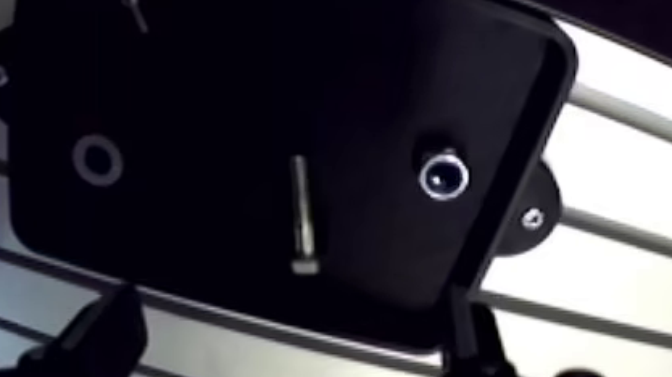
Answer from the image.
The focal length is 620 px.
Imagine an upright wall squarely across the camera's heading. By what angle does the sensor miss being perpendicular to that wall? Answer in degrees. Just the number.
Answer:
29
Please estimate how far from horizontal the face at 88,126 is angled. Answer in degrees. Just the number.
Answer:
3
